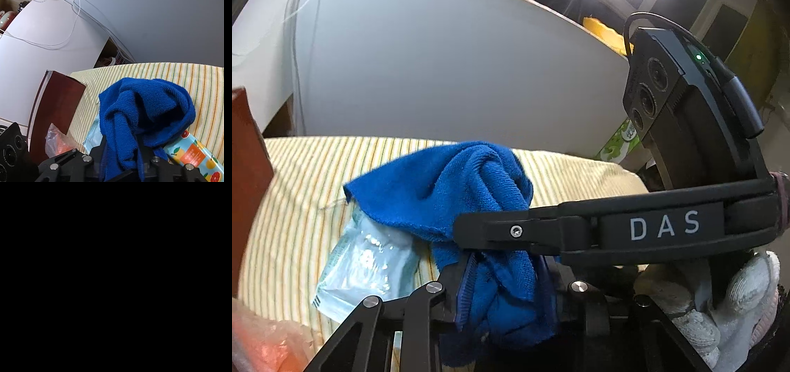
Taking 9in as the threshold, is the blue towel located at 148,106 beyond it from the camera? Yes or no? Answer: No
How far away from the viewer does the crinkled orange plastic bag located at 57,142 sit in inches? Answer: 8.3in
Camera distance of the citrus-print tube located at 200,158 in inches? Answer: 2.7in
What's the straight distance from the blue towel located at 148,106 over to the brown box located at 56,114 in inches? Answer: 9.7in
